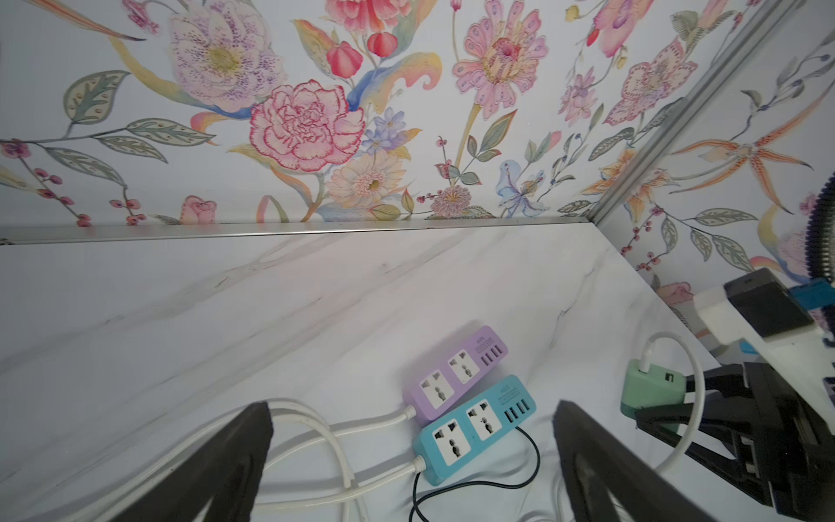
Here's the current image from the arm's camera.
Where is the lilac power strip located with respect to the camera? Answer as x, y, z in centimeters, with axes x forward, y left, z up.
37.7, -5.9, -13.8
